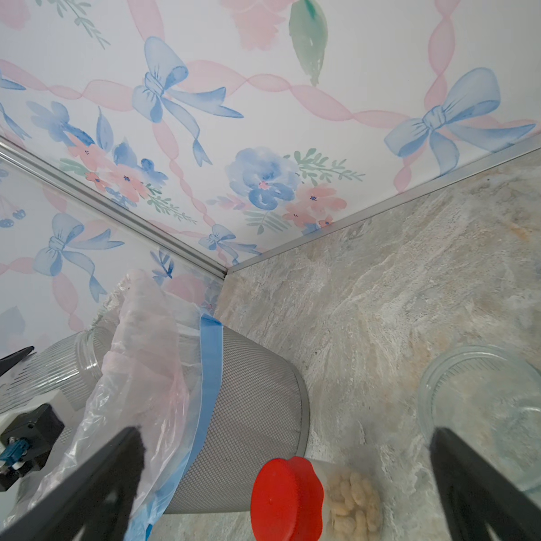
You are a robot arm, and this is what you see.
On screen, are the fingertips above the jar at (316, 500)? Yes.
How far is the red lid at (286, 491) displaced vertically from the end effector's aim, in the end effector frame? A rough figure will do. Nudge it 191 millimetres down.
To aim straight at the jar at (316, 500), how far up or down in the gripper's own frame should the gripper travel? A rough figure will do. Roughly 196 millimetres down.
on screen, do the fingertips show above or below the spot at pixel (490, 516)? The fingertips appear above the spot at pixel (490, 516) in the photo.
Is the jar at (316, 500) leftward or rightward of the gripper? Right.
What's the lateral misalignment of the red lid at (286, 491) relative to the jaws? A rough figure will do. Around 4 millimetres left.
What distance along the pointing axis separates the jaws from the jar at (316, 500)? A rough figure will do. Approx. 90 millimetres.
